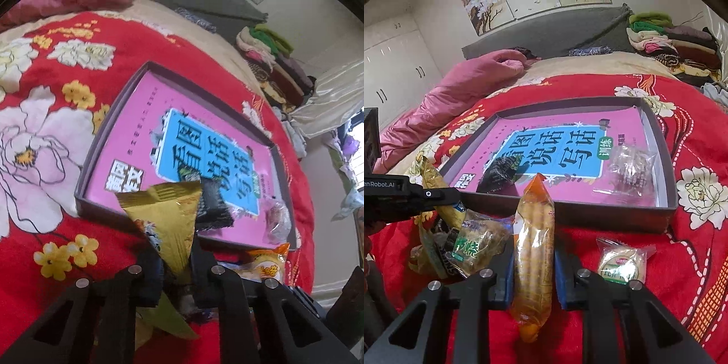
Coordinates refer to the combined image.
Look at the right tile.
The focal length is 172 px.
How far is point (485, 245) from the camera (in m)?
0.12
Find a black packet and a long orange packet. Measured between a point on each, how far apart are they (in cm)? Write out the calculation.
Black packet: pixel (501, 170), depth ≈ 18.9 cm
Long orange packet: pixel (534, 246), depth ≈ 9.7 cm
Offset in the image plane ≈ 6.9 cm
Depth offset = 18.9 - 9.7 = 9.2 cm
Total distance = √(offset in the image plane² + depth offset²) = √(6.9² + 9.2²) = 11.5 cm
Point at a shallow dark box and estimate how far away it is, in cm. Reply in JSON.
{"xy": [661, 170], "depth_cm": 13.9}
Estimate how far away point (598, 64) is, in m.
0.66
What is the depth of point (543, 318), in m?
0.08
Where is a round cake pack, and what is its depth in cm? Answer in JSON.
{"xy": [621, 263], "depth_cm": 9.9}
